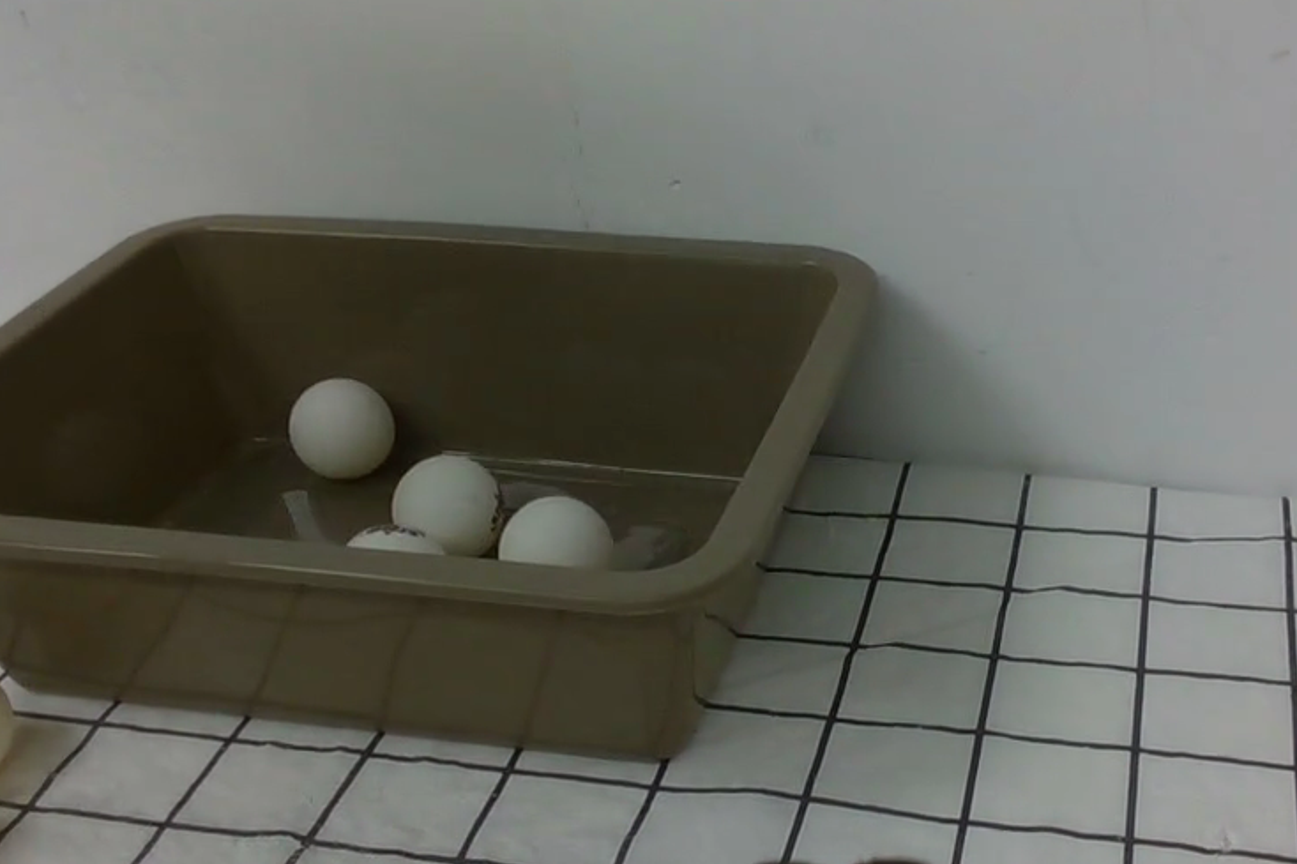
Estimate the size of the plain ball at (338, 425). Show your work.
Actual size ≈ 4.0 cm
Edge pixels: (304, 391), (378, 465)
Apparent size = √((378 − 304)² + (465 − 391)²) = 105 px
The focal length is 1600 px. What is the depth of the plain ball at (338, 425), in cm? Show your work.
Distance = focal length × actual size / apparent size = 1600 × 4.0 / 105 = 61.0 cm
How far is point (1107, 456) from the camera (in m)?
0.623
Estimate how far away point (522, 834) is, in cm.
48.0
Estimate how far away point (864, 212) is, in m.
0.590
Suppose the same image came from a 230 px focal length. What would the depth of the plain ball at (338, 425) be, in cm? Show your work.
Distance = focal length × actual size / apparent size = 230 × 4.0 / 105 = 8.8 cm
